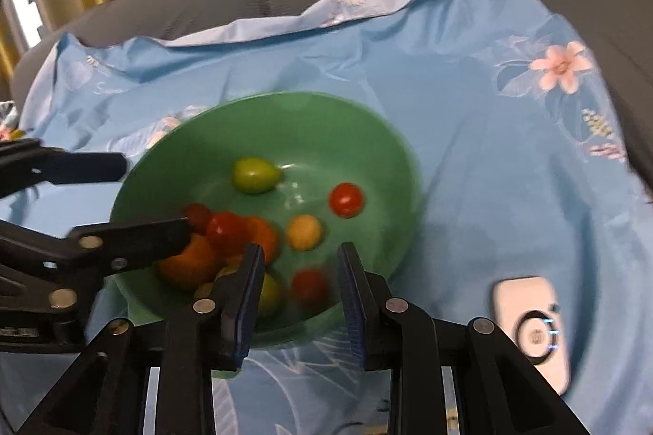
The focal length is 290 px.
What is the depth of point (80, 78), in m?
0.499
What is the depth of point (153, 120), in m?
0.399
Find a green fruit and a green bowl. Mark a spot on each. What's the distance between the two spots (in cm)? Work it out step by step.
Green fruit: at (255, 176), depth ≈ 25.4 cm
Green bowl: at (324, 140), depth ≈ 25.0 cm
Gap across the image ≈ 6.7 cm
Depth gap = 25.4 - 25.0 = 0.4 cm
Total distance = √(gap across the image² + depth gap²) = √(6.7² + 0.4²) = 6.7 cm
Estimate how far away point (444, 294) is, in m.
0.180
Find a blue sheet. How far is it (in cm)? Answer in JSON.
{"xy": [490, 86], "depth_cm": 37.1}
